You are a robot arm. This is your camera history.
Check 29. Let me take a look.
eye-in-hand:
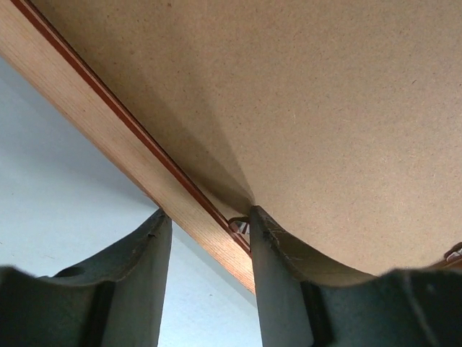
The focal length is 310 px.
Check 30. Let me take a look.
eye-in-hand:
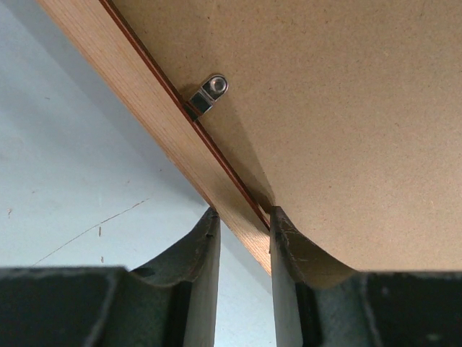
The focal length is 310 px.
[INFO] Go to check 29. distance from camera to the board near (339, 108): 134 mm
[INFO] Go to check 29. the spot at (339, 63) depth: 123 mm
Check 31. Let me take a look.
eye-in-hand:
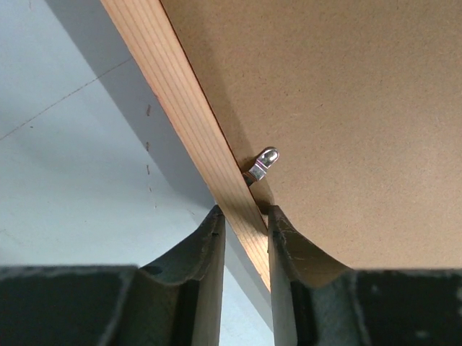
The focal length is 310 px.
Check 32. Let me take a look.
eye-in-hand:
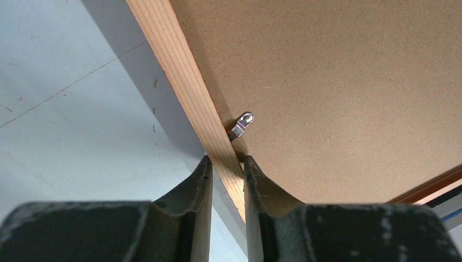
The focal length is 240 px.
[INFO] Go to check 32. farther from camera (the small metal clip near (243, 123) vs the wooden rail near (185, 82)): the small metal clip
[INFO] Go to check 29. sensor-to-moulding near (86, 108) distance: 106 mm
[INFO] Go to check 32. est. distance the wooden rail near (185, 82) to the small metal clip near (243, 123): 44 mm
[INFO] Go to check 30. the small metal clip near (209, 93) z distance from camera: 123 mm
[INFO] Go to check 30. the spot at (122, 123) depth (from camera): 128 mm
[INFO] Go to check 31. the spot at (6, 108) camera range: 111 mm
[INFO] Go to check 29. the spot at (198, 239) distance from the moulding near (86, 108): 78 mm
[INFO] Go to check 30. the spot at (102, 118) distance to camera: 126 mm
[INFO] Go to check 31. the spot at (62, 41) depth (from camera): 103 mm
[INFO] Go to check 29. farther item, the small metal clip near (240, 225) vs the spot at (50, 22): the small metal clip near (240, 225)
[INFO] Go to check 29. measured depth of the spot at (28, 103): 113 mm
